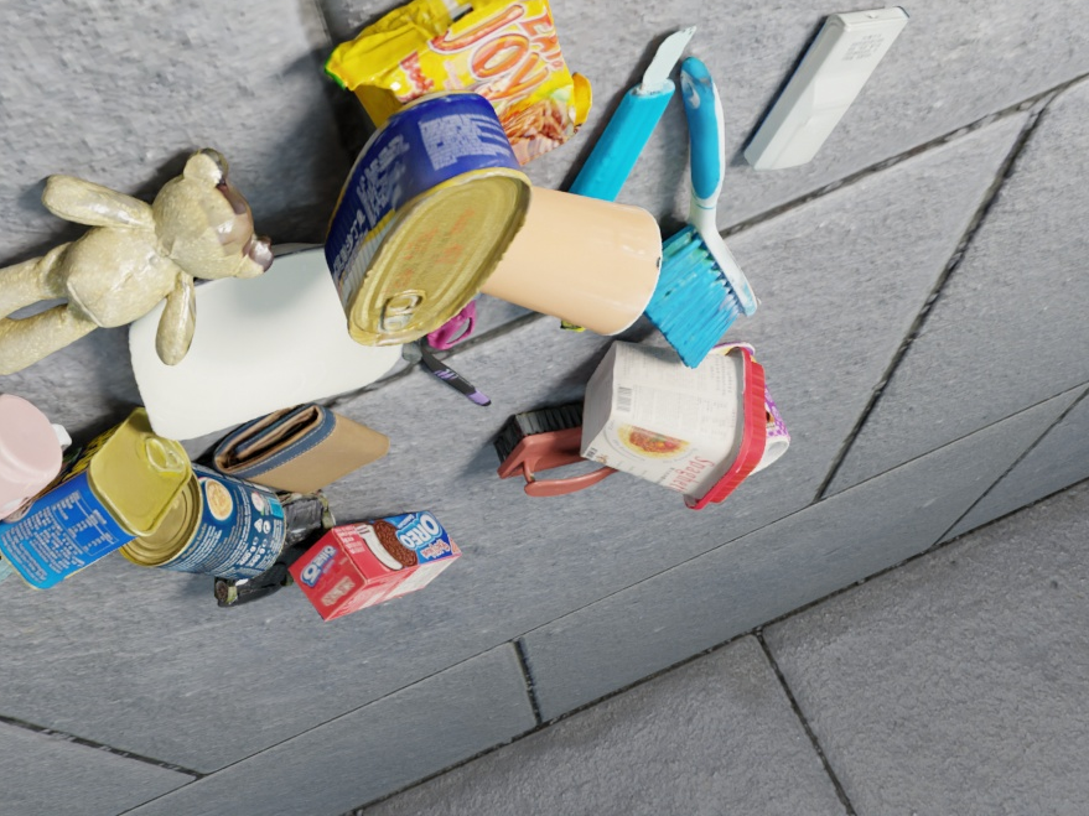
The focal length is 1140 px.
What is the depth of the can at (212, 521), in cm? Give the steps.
Opposite edges: (119, 549), (282, 548)
True size across the line of sight ≈ 11.5 cm
Size in the image = √((282 − 119)² + (549 − 548)²) = 163 px
Distance from the camera = focal length × true size / size in the image = 1140 × 11.5 / 163 = 80.4 cm
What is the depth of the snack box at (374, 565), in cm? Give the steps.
Opposite edges: (295, 584), (447, 534)
True size across the line of sight ≈ 13.9 cm
Size in the image = √((447 − 295)² + (584 − 534)²) = 160 px
Distance from the camera = focal length × true size / size in the image = 1140 × 13.9 / 160 = 99.0 cm
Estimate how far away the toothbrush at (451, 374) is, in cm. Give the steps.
Opposite edges: (409, 343), (485, 406)
True size across the line of sight ≈ 7.2 cm
Size in the image = √((485 − 409)² + (406 − 343)²) = 99 px
Distance from the camera = focal length × true size / size in the image = 1140 × 7.2 / 99 = 82.9 cm
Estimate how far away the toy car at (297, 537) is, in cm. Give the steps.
Opposite edges: (321, 492), (232, 606)
True size across the line of sight ≈ 12.0 cm
Size in the image = √((321 − 232)² + (606 − 492)²) = 145 px
Distance from the camera = focal length × true size / size in the image = 1140 × 12.0 / 145 = 94.3 cm
